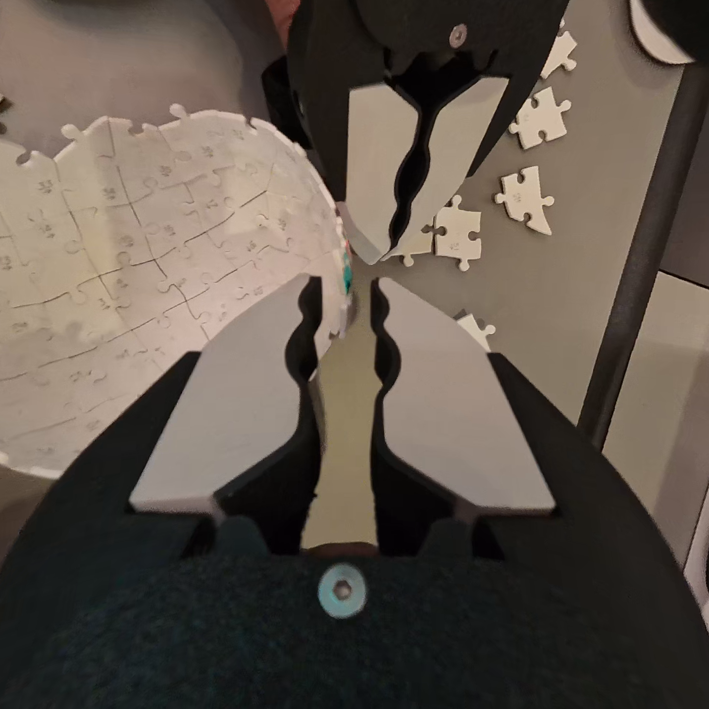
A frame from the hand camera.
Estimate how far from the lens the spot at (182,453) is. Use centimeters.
7.1 cm.
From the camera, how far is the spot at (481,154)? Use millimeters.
Depth: 154 mm.
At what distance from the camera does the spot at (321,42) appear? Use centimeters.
Approximately 9.7 cm.
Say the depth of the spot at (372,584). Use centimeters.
The camera is 5.3 cm from the spot at (372,584).
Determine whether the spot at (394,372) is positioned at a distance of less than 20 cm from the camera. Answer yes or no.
yes
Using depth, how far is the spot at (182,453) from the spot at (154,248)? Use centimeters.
I'd say 13.6 cm.
